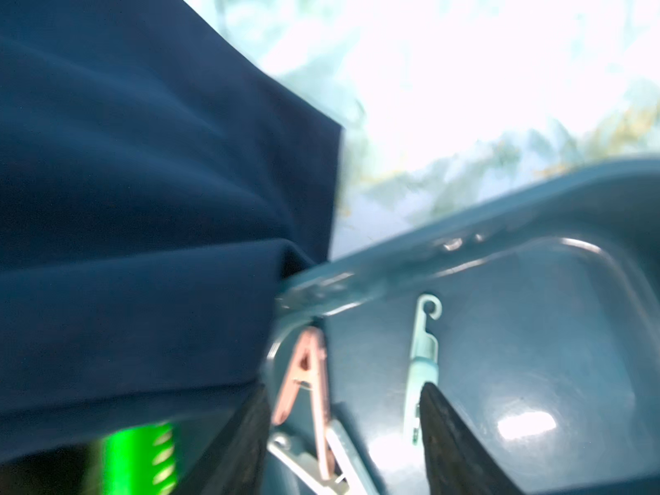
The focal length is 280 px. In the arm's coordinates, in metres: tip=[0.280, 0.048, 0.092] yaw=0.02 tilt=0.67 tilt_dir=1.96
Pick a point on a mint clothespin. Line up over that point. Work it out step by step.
Mint clothespin: at (422, 364)
Going straight down, the gripper lands at: (371, 353)
Offset right in the picture ≈ 0.029 m
Offset up in the picture ≈ -0.001 m
Picture right, in the arm's axes = (cos(yaw), sin(yaw)) = (cos(0.02), sin(0.02)) = (1.000, 0.020)
Picture up, in the arm's axes = (-sin(yaw), cos(yaw)) = (-0.020, 1.000)
Move = offset right × picture right + offset up × picture up = 0.029 × (1.000, 0.020) + (-0.001) × (-0.020, 1.000) = (0.029, 0.000) m
Goal = tip + move = (0.280, 0.048) + (0.029, 0.000) = (0.309, 0.048) m
Distance to move = √(0.029² + 0.000²) = 0.029 m
Lined up before the move (within 0.02 m)? 0.029 ≥ 0.02, so no
